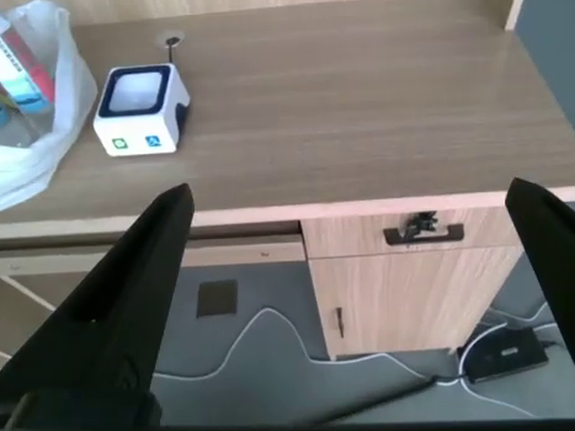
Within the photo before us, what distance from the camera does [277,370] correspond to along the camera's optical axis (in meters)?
0.98

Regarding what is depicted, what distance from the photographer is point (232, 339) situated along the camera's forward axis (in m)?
1.03

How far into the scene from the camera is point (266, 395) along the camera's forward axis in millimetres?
955

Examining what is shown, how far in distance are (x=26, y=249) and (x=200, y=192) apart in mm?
272

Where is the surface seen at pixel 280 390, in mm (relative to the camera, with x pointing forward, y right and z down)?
(958, -17, 418)

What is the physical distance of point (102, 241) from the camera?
0.55 metres

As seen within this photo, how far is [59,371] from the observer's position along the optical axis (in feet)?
0.23

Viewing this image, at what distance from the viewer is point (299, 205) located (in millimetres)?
448

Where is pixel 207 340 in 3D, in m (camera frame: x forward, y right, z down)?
(1.038, -0.202, 0.318)

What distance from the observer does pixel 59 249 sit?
21.76 inches

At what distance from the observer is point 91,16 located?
0.71 meters

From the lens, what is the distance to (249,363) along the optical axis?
997 mm

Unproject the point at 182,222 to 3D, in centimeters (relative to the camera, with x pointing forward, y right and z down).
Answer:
(12.0, -3.0, 0.2)
